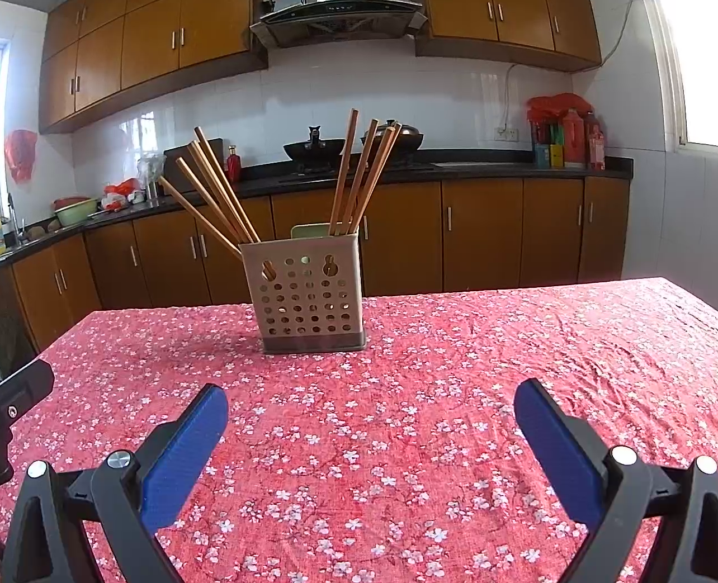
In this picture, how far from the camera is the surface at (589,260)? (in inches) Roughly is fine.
63 inches

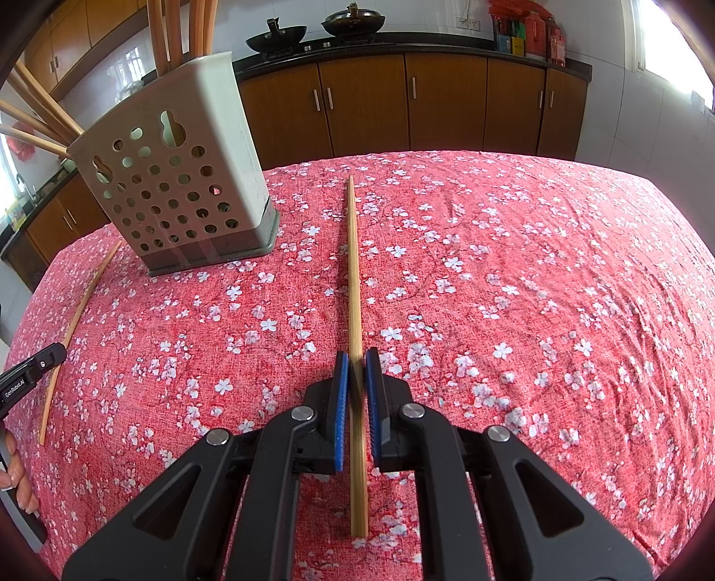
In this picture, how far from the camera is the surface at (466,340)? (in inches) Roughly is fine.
5 inches

